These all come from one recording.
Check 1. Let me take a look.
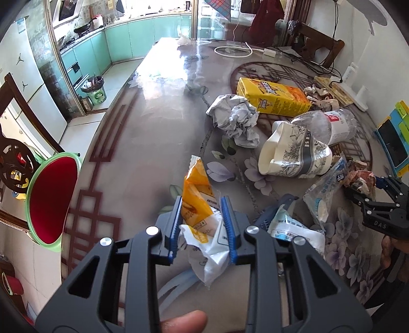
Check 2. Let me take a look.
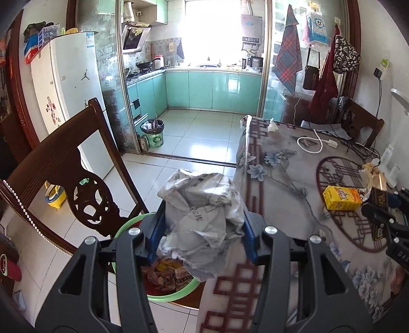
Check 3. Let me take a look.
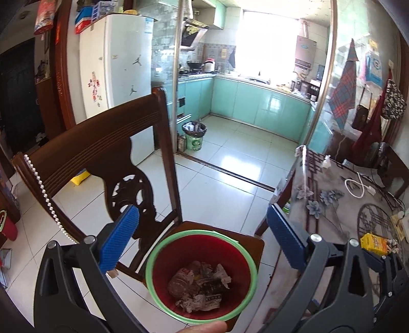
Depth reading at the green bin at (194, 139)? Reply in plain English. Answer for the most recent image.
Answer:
Along the camera's viewing axis, the green bin at (194, 139) is 1.757m out.
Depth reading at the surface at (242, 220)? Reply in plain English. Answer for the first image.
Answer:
Seen from the camera, the surface at (242, 220) lies at a depth of 0.089m.
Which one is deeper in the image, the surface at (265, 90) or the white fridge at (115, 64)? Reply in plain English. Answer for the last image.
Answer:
Comparing the white fridge at (115, 64) with the surface at (265, 90), the object at greater depth is the surface at (265, 90).
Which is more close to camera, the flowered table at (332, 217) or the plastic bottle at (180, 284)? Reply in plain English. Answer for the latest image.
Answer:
Out of the flowered table at (332, 217) and the plastic bottle at (180, 284), closest to the camera is the flowered table.
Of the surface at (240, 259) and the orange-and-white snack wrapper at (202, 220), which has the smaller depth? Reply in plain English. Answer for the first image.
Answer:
Weighing the surface at (240, 259) against the orange-and-white snack wrapper at (202, 220) for camera distance, the nearer is the surface at (240, 259).
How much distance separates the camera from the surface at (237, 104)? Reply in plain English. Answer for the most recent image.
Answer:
The depth at the surface at (237, 104) is 2.543m.
